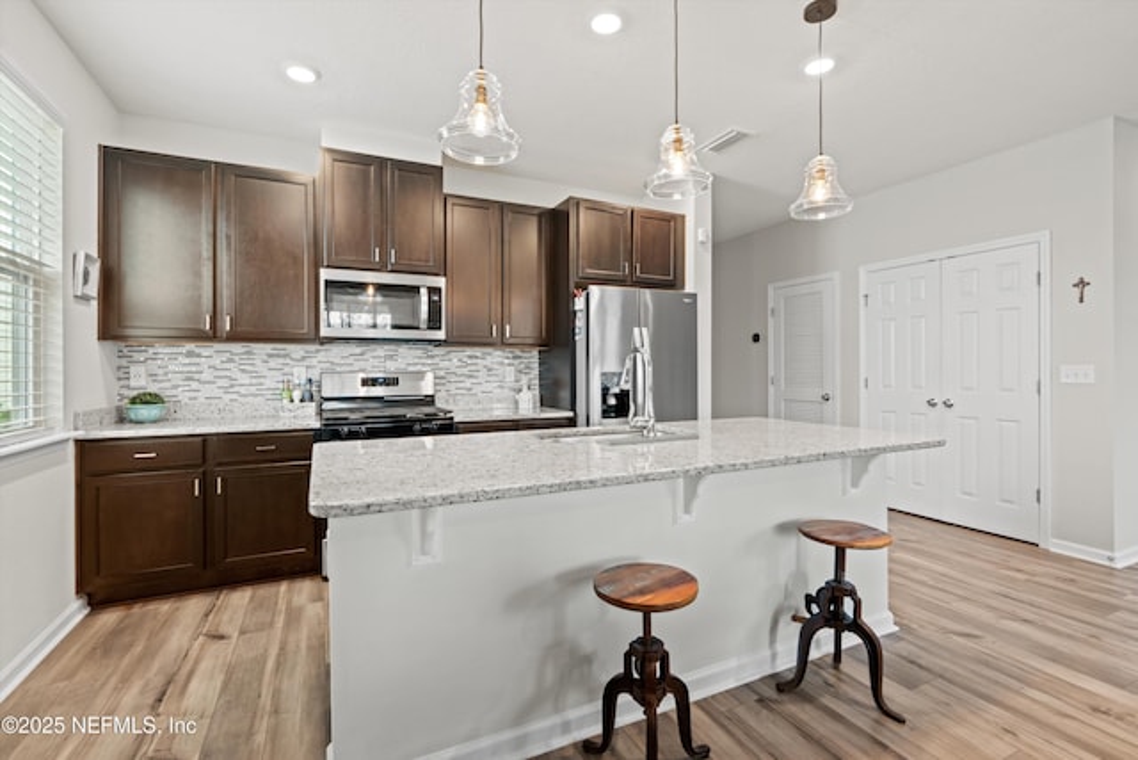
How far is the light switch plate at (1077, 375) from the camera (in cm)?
341.7
